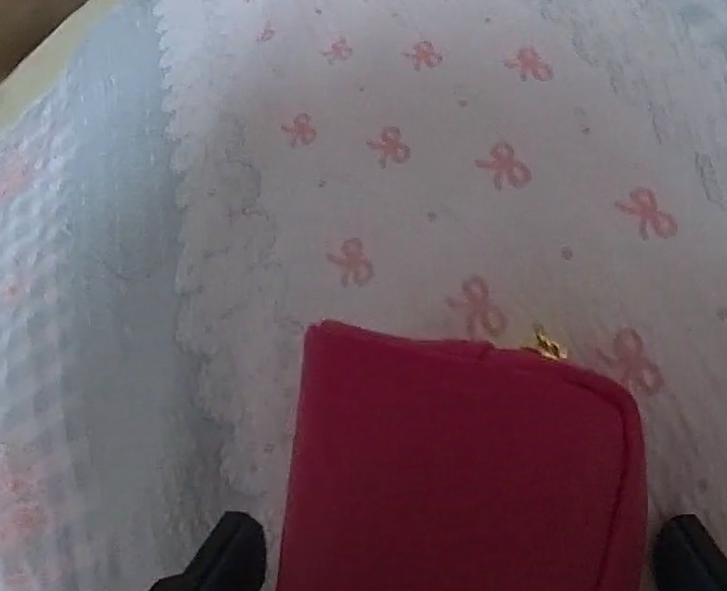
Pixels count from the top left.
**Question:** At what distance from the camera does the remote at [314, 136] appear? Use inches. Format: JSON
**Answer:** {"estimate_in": null}

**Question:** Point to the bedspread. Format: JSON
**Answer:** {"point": [547, 109]}

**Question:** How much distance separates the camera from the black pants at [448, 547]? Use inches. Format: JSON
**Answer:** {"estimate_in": null}

